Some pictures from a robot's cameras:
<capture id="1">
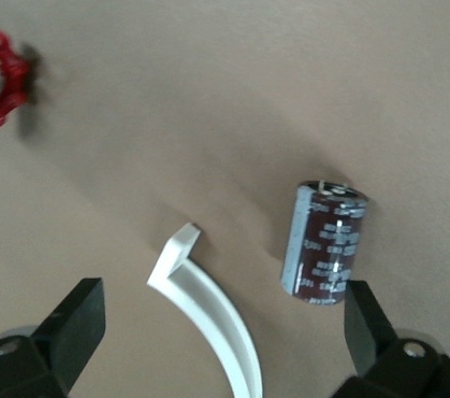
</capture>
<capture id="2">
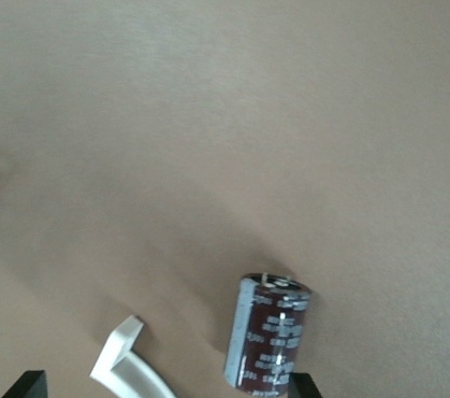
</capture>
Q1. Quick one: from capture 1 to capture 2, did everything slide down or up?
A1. down

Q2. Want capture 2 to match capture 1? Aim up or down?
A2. down

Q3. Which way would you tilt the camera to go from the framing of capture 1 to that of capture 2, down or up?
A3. up

